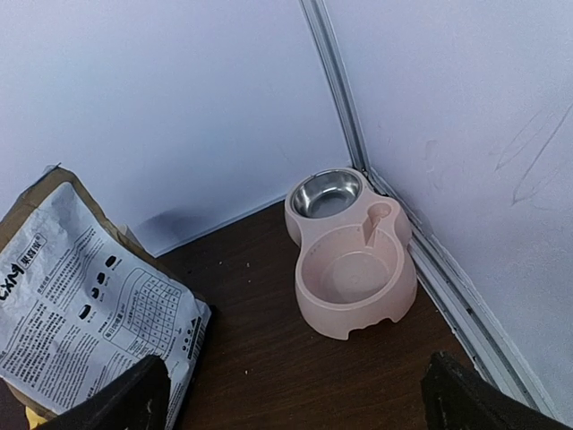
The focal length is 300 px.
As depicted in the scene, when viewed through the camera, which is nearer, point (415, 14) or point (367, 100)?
point (415, 14)

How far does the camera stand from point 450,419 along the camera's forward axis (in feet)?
0.231

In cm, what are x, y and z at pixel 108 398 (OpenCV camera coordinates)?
(-4.9, 5.0, 6.1)

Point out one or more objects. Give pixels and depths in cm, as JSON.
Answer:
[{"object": "bowl", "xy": [349, 275], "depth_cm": 39.6}, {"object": "white label", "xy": [81, 296], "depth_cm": 25.2}]

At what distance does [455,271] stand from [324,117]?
0.357 m

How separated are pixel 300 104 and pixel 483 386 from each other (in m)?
0.530

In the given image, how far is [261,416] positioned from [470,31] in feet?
1.391

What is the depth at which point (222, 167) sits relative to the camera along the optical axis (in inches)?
22.28

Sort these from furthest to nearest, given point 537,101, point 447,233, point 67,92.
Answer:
point 67,92
point 447,233
point 537,101

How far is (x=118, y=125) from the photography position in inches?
18.55

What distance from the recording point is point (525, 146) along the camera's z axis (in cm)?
17.2

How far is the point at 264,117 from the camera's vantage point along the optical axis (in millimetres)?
530

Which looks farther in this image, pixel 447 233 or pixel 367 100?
pixel 367 100

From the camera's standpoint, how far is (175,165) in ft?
1.772

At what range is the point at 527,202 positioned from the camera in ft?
0.624

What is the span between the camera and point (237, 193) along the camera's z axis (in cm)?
60.4

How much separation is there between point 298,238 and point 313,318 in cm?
14.6

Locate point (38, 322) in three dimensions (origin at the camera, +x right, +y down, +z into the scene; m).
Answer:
(-0.241, 0.104, 0.207)
